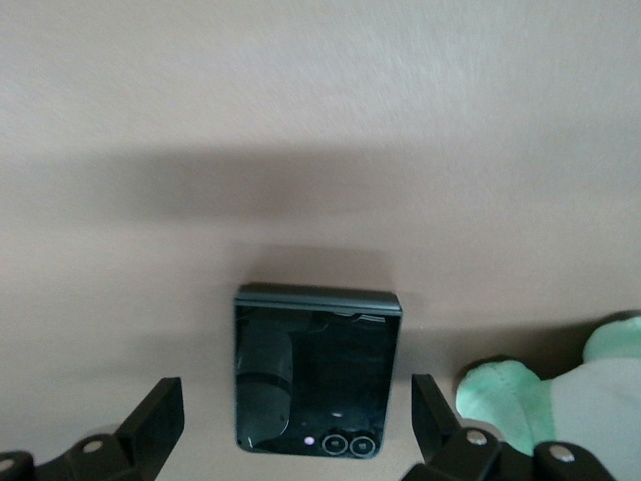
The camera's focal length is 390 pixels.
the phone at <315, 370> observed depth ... 16.9cm
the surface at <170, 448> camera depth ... 13.8cm
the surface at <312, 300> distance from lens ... 16.1cm
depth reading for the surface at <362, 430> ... 17.8cm
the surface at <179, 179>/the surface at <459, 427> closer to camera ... the surface at <459, 427>
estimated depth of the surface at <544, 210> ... 16.2cm
